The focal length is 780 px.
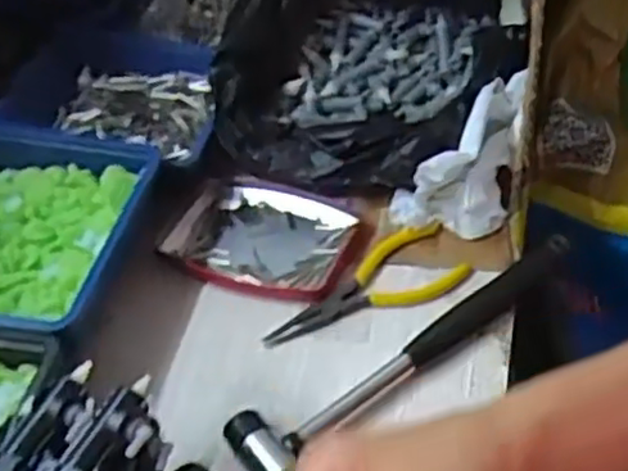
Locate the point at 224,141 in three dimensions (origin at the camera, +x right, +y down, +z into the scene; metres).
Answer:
(-0.058, -0.063, 0.551)

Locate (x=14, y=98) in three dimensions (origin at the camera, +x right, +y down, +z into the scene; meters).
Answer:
(-0.204, -0.096, 0.602)

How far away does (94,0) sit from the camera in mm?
604

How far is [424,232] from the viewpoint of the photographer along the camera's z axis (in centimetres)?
50.0

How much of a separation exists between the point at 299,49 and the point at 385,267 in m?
0.206

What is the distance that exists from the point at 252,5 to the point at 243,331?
0.236 m

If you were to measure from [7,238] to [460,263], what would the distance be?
275 millimetres

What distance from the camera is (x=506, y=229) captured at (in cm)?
48.0

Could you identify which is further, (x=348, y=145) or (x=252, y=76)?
(x=252, y=76)

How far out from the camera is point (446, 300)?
1.528 ft

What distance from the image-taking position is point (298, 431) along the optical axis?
0.411 m

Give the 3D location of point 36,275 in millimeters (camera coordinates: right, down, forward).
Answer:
(-159, 24, 499)

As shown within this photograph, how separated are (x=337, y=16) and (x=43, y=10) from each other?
207 millimetres

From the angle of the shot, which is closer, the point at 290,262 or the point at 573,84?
the point at 290,262

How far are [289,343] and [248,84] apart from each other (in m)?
0.199

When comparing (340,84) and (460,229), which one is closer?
(460,229)

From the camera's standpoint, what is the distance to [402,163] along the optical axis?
1.646 feet

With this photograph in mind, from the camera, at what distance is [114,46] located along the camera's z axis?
61.2cm

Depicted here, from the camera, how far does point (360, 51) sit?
2.048ft

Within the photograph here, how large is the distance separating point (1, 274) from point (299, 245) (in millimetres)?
172

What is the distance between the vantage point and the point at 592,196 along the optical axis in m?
0.592
